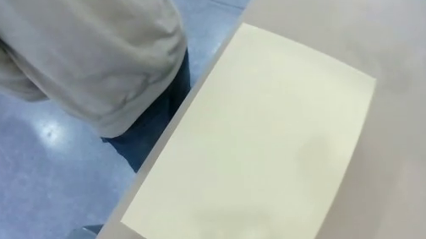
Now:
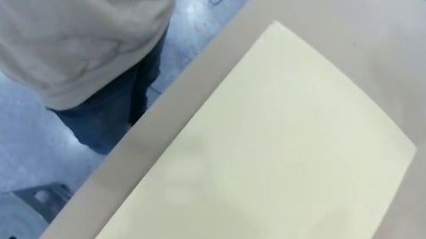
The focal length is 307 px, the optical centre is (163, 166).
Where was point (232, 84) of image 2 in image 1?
[215, 71]
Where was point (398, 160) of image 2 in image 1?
[360, 92]
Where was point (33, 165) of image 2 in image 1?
[99, 211]
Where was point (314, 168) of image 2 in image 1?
[285, 112]
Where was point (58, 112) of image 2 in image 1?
[111, 140]
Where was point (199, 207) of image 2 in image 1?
[206, 153]
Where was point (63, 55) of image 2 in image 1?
[107, 89]
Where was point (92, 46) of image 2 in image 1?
[127, 79]
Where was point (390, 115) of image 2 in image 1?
[371, 75]
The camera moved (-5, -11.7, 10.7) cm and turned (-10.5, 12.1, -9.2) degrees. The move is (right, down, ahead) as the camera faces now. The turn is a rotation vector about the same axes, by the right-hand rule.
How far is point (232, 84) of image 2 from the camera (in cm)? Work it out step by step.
Same point in image 1: (215, 71)
Lens distortion: small
With the camera's turn undone = (215, 71) rotated by (10.5, -12.1, 9.2) degrees = (171, 13)
Parallax in y = 13 − 84 = -71 px
Pixels from centre = 13 − 166 = -153 px
Depth = (focal length × move down − pixels from centre × move ahead) ÷ parallax = (307 × (-11.7) − (-153) × 10.7) ÷ (-71) = (-3591.9 − (-1637.1)) ÷ (-71) = -1954.8 ÷ (-71) = 27.5 cm
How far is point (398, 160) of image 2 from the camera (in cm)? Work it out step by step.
Same point in image 1: (360, 92)
Lens distortion: too large to triangulate
Depth by eye ≈ 26.0 cm
